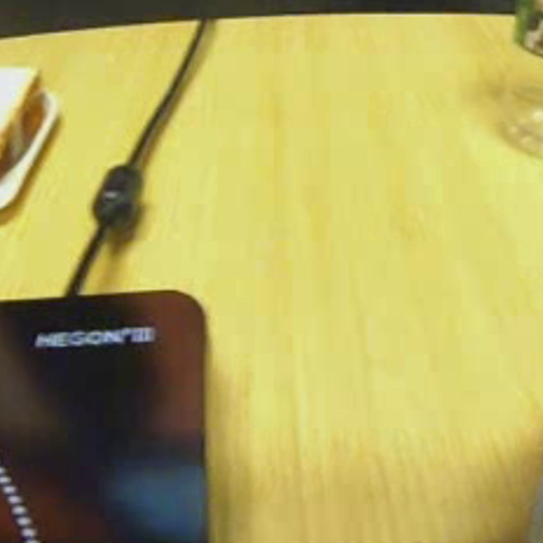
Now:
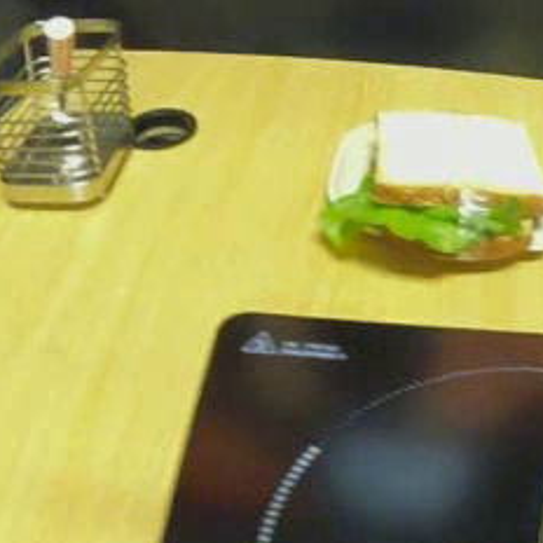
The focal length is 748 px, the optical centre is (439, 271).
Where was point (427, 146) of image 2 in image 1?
out of view
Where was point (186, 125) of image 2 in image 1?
out of view
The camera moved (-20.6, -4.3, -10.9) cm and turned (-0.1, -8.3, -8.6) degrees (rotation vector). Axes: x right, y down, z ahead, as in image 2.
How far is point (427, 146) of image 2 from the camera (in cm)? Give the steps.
Same point in image 1: out of view, so can't triangulate
Depth by eye ≈ 44.1 cm
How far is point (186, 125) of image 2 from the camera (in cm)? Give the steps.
Same point in image 1: out of view, so can't triangulate
Depth by eye ≈ 50.3 cm
